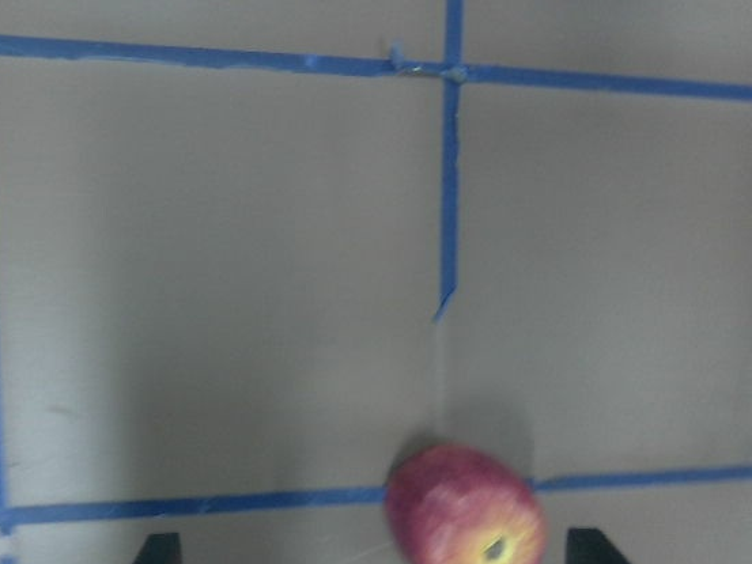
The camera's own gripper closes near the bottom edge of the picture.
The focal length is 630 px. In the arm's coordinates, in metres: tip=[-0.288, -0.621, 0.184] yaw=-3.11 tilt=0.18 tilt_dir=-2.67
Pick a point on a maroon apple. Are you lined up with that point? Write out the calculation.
Maroon apple: pixel (467, 519)
Where the gripper would land: (289, 411)
Gap right in the picture ~ 0.079 m
Gap up in the picture ~ -0.047 m
Picture right, in the arm's axes = (cos(yaw), sin(yaw)) = (cos(-3.11), sin(-3.11)) = (-1.000, -0.032)
Picture up, in the arm's axes = (-sin(yaw), cos(yaw)) = (0.032, -1.000)
Move = gap right * picture right + gap up * picture up = 0.079 * (-1.000, -0.032) + (-0.047) * (0.032, -1.000) = (-0.081, 0.044) m
Goal = tip + move = (-0.288, -0.621) + (-0.081, 0.044) = (-0.369, -0.577) m
Distance to move = sqrt((-0.081)**2 + 0.044**2) = 0.092 m
Lined up (within 0.02 m)? 0.092 >= 0.02, so no
